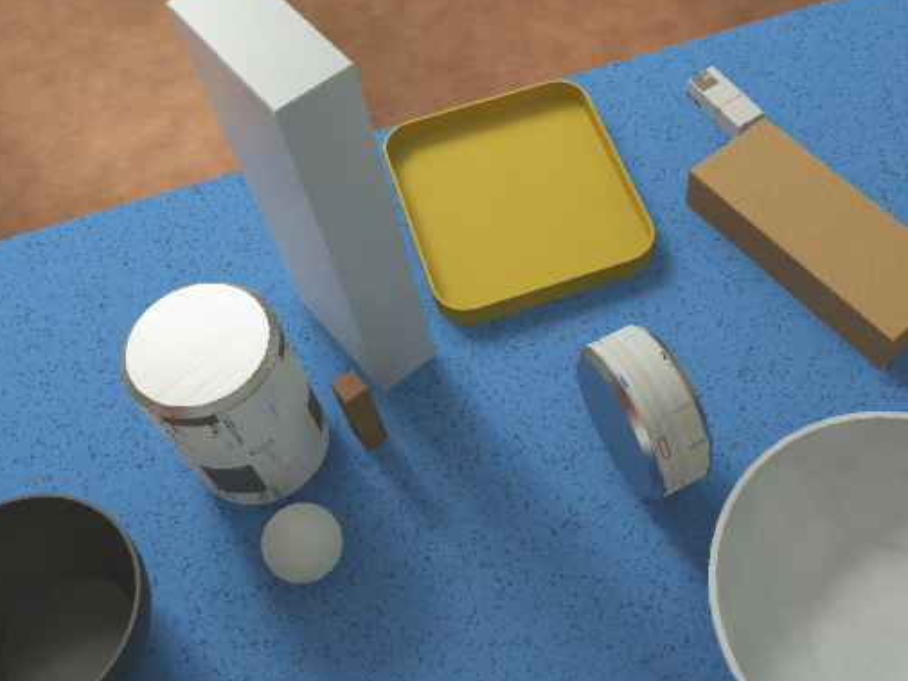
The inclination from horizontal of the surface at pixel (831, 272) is 1 deg.
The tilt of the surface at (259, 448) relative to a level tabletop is 90 deg.
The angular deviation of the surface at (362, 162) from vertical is 0 deg.
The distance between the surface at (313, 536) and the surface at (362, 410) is 68 mm.
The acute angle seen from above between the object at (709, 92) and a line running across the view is 58 deg.
